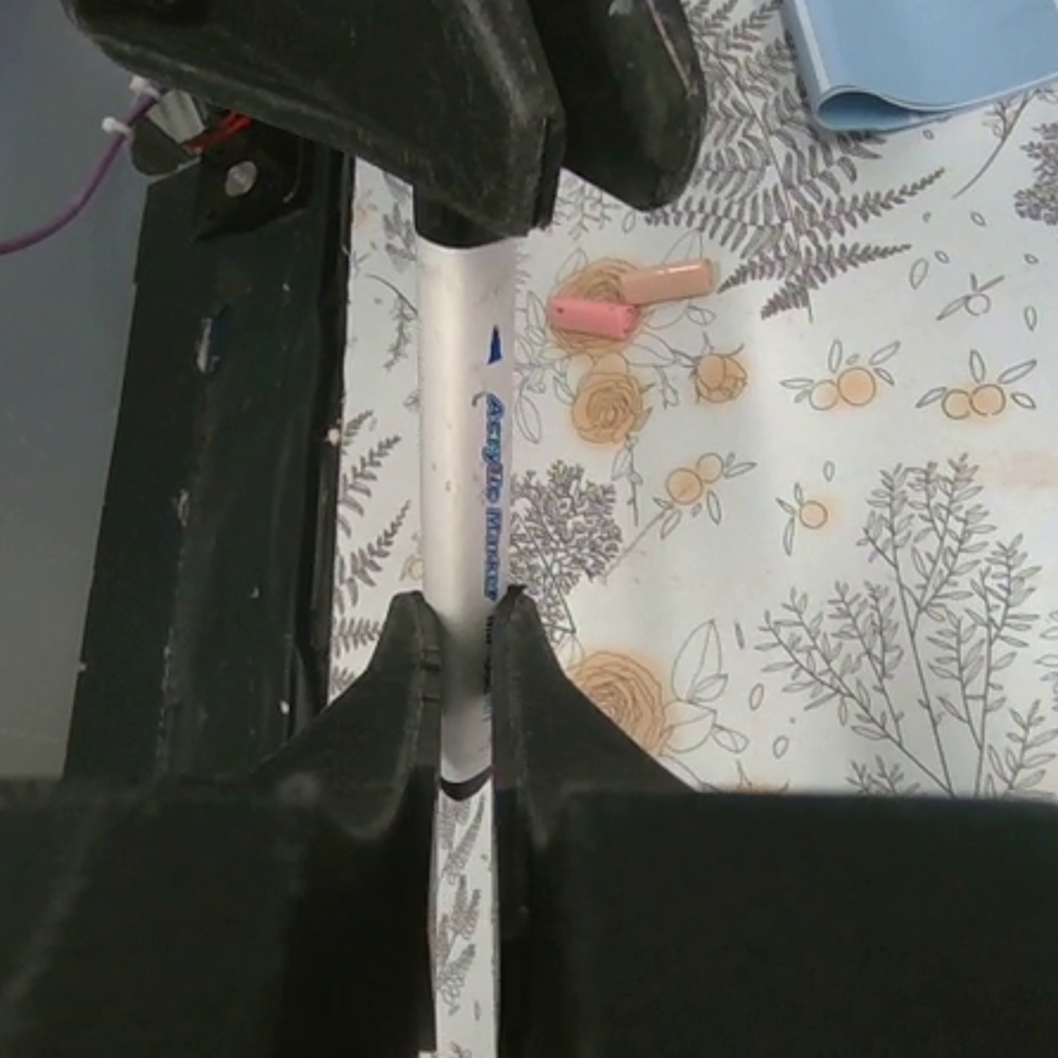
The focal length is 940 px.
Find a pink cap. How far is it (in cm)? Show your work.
Location: (580, 316)
Edge pixels: (550, 310), (636, 325)
Size in pixels = sqrt((636 - 550)^2 + (325 - 310)^2) = 87 px
Actual size: about 3.2 cm
Depth = focal length * actual size / size in pixels = 940 * 3.2 / 87 = 34.6 cm
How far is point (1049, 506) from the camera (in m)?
0.250
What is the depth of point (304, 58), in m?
0.111
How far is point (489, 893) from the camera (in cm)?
29.0
